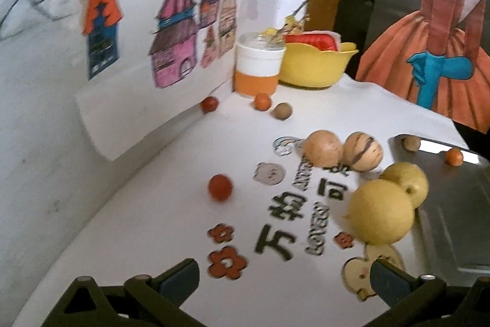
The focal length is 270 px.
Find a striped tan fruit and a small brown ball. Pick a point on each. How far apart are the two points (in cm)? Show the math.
Striped tan fruit: at (363, 152), depth ≈ 29.7 cm
Small brown ball: at (323, 147), depth ≈ 30.0 cm
Difference in the image plane ≈ 4.7 cm
Depth difference = 30.0 - 29.7 = 0.3 cm
Distance = √(difference in the image plane² + depth difference²) = √(4.7² + 0.3²) = 4.7 cm
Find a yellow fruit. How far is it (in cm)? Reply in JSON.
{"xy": [381, 212], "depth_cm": 21.3}
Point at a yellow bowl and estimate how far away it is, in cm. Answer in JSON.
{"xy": [307, 67], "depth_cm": 46.7}
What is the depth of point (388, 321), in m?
0.07
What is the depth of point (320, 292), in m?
0.20
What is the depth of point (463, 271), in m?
0.22
